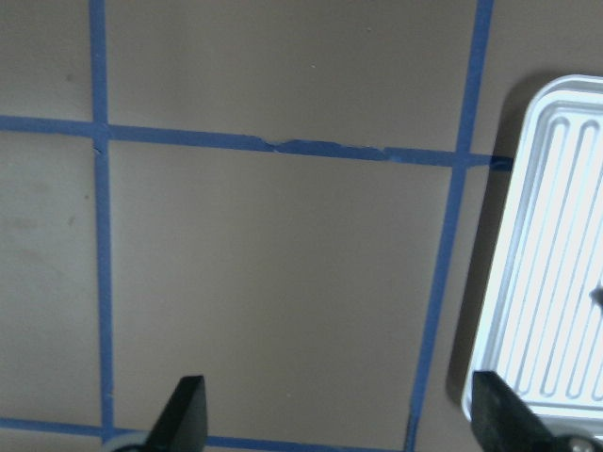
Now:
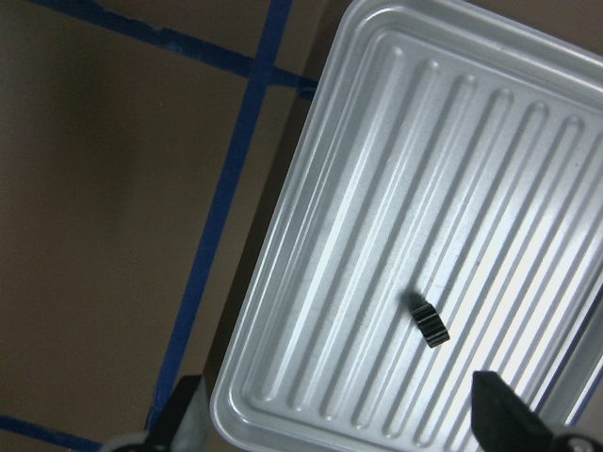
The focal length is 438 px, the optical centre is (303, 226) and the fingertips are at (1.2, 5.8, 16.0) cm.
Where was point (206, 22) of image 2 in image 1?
[416, 135]
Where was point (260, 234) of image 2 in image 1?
[481, 277]
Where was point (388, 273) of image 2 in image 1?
[579, 280]
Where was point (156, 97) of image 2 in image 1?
[386, 197]
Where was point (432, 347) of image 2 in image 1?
out of view
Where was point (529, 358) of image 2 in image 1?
out of view
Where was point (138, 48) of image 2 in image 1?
[369, 166]
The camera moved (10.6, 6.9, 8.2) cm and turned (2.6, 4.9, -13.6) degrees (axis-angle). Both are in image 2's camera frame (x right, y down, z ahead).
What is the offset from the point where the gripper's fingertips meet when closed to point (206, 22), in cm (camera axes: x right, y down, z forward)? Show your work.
Same point in image 1: (416, 135)
Lens distortion: small
Without the rotation = (416, 135) rotated by (-2.6, -4.9, 13.6) degrees = (392, 181)
Parallax in x = 392 - 206 = 186 px
Pixels from centre = 392 - 303 = 89 px
Depth = (focal length × move right - pixels from centre × move ahead) / parallax = (438 × 10.6 - 89 × 8.2) / 186 = (4642.8 - 729.8) / 186 = 3913 / 186 = 21.0 cm
Right of the camera = (x - centre x) × depth / focal length = (206 - 303) × 21.0 / 438 = -4.7 cm
Down from the camera = (y - centre y) × depth / focal length = (22 - 226) × 21.0 / 438 = -9.8 cm
From the fingertips = (right, down, depth) - fingertips = (-4.7, -9.8, 21.0) - (1.2, 5.8, 16.0) = (-5.9, -15.6, 5.0) cm
Between the fingers? no
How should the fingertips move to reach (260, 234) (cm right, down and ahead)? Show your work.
Same point in image 1: (481, 277)
Lens distortion: small
Without the rotation = (481, 277) rotated by (-2.6, -4.9, 13.6) degrees = (422, 331)
Parallax in x = 422 - 260 = 162 px
Pixels from centre = 422 - 303 = 119 px
Depth = (focal length × move right - pixels from centre × move ahead) / parallax = (438 × 10.6 - 119 × 8.2) / 162 = (4642.8 - 975.8) / 162 = 3667 / 162 = 22.6 cm
Right of the camera = (x - centre x) × depth / focal length = (260 - 303) × 22.6 / 438 = -2.2 cm
Down from the camera = (y - centre y) × depth / focal length = (234 - 226) × 22.6 / 438 = 0.4 cm
From the fingertips = (right, down, depth) - fingertips = (-2.2, 0.4, 22.6) - (1.2, 5.8, 16.0) = (-3.4, -5.4, 6.6) cm
Between the fingers? no
